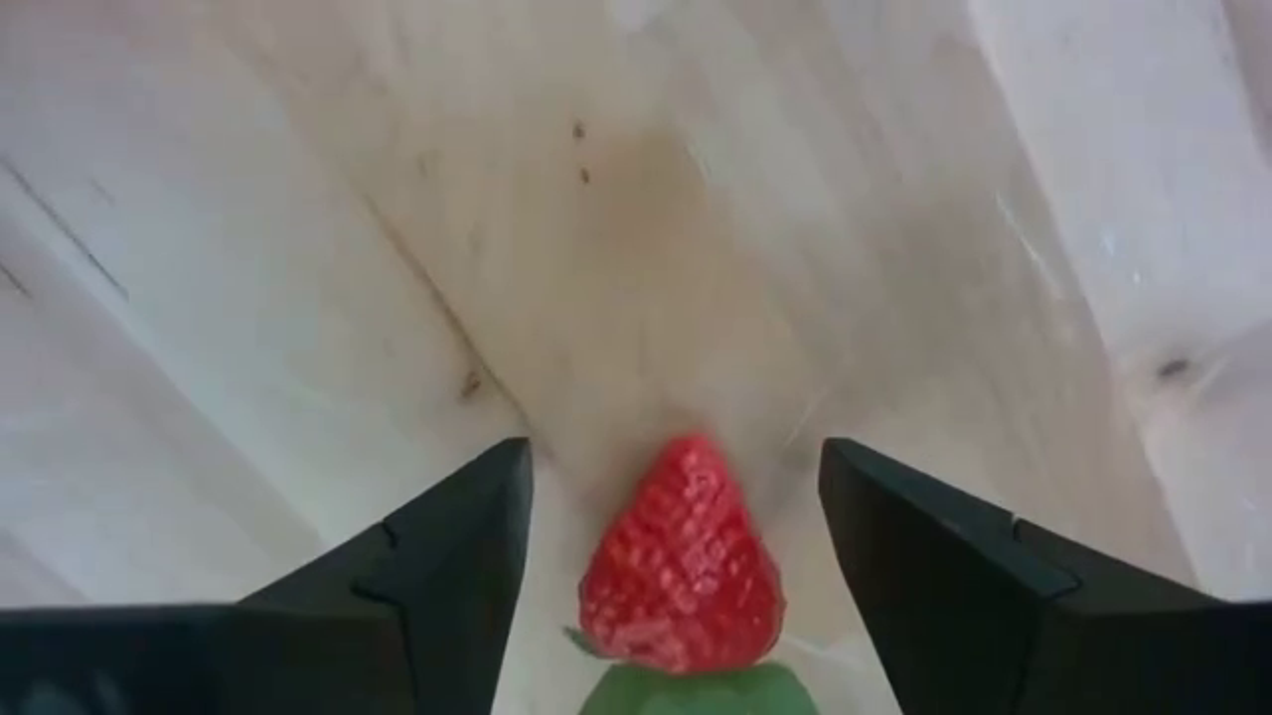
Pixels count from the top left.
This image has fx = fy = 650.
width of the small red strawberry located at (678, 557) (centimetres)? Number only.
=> 3.1
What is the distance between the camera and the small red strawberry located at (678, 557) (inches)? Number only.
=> 3.9
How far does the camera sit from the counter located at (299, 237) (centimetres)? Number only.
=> 9.9
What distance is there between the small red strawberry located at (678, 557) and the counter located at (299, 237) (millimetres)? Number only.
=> 77
